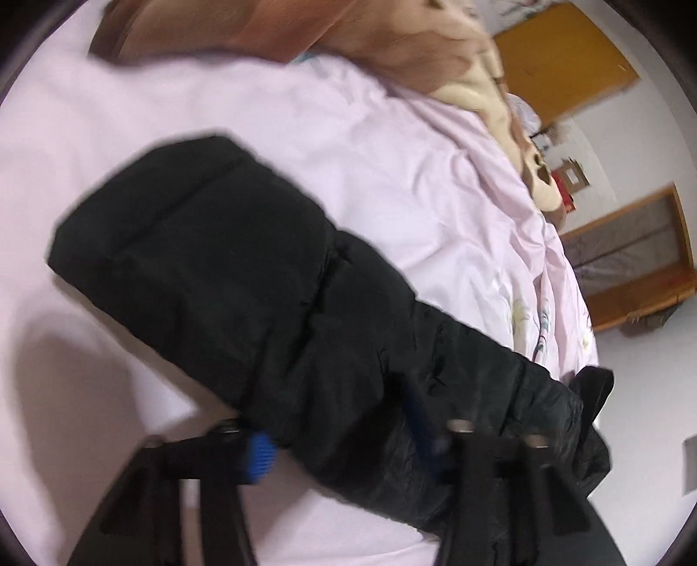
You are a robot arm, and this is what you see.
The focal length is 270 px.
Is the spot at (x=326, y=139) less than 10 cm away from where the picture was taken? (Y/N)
N
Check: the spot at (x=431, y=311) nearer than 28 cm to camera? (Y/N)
Y
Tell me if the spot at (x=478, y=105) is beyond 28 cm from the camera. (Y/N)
Y
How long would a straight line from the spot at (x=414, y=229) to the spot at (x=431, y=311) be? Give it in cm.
9.0
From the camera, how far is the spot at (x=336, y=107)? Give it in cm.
23.0
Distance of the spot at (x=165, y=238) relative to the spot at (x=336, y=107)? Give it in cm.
23.9
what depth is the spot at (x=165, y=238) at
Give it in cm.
9.1
